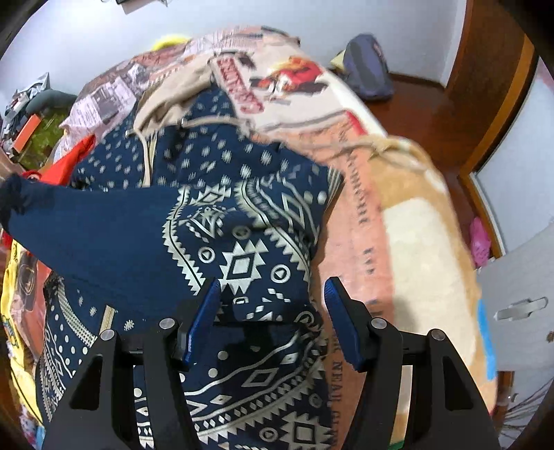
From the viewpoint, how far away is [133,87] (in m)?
0.41

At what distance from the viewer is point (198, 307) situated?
85 millimetres

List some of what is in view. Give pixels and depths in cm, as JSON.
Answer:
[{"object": "blue bag", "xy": [367, 66], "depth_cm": 89.5}, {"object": "printed blanket", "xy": [363, 225], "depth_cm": 18.0}, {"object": "navy knitted sweater", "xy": [242, 242], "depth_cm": 15.3}]

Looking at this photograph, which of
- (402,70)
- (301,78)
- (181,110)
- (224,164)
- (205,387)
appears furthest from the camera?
(402,70)

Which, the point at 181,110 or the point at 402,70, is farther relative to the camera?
the point at 402,70

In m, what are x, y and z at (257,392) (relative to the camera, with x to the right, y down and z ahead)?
(-0.009, 0.113, 0.116)

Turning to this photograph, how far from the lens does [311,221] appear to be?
171mm

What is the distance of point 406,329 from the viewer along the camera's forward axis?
133 millimetres

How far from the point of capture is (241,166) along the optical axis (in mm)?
219

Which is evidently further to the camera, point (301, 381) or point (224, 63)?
point (224, 63)

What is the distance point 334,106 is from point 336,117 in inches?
1.58

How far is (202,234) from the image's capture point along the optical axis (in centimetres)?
15.5

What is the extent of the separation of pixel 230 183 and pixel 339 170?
0.12 meters

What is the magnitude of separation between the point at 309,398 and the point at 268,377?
0.112 ft

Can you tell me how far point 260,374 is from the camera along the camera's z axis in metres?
0.13

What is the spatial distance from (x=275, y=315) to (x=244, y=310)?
0.069 feet

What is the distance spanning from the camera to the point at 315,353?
0.14 meters

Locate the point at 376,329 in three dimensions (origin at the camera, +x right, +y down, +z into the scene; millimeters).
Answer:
(40, 38, 68)
